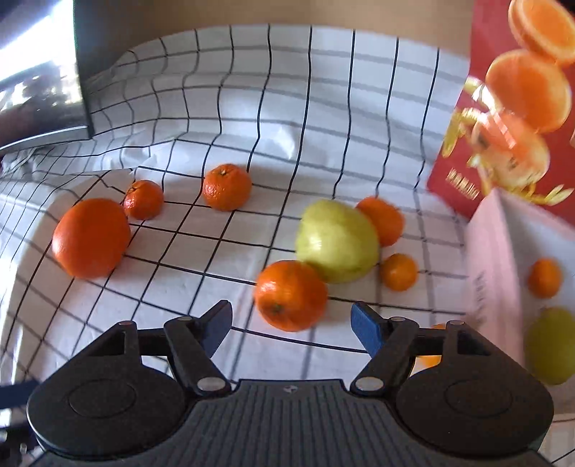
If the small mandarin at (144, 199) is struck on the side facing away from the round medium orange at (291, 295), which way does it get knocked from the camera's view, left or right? Right.
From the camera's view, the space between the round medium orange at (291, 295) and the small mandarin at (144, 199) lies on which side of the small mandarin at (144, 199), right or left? Right.
